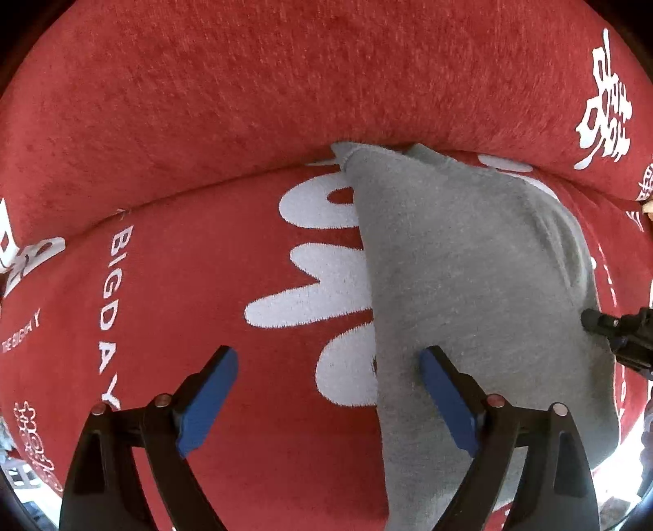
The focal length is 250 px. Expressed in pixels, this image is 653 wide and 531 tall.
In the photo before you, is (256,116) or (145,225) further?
(145,225)

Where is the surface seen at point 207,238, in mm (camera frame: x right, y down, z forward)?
(-104, -34, 197)

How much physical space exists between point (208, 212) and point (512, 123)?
0.969 feet

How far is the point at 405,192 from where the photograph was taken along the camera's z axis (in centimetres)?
14.6

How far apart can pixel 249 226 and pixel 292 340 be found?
100 mm

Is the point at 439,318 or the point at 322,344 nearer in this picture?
the point at 439,318

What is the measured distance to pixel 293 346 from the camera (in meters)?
0.165

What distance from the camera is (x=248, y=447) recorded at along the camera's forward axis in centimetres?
14.2

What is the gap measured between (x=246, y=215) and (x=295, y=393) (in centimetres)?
14.6

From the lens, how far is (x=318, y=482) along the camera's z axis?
13.2 centimetres

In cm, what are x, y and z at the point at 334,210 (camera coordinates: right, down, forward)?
(0.5, -5.5, 19.9)

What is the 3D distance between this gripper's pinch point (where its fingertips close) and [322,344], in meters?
0.036

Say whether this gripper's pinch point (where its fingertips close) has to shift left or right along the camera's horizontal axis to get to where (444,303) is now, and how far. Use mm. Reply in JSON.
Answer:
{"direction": "right", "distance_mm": 60}

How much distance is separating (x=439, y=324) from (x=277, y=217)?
0.481ft

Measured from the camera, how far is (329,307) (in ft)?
0.568

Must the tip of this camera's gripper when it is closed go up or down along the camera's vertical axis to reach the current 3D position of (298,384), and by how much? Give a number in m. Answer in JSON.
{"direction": "down", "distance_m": 0.036}

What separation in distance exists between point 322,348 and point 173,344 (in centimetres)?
11.9

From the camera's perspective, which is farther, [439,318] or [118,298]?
[118,298]

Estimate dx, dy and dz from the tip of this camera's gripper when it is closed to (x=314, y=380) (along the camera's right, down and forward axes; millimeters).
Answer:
(-9, 33, 27)

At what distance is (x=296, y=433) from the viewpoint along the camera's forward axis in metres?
0.145

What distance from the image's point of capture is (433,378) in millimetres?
94

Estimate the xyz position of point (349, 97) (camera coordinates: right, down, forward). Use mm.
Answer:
(14, -120, 136)

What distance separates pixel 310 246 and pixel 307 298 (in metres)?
0.040

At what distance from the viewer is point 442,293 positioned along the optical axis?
0.403 feet

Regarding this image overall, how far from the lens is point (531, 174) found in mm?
217
